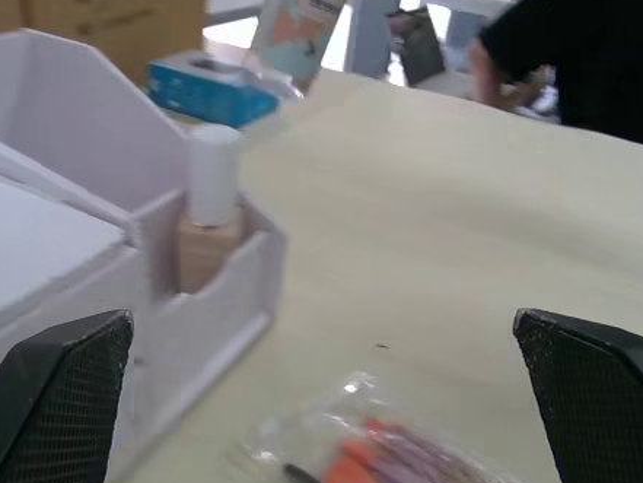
pixel (212,350) camera range (centimeters):
29.7
pixel (16,457) z-depth (centimeters):
5.7
viewer distance to pixel (541,329) (centimeters):
9.8
pixel (12,183) z distance from camera (centimeters):
21.7
estimated depth of pixel (213,228) (centimeters):
29.2
depth to pixel (178,425) (centimeters):
27.6
pixel (147,117) distance to camera (centimeters):
31.5
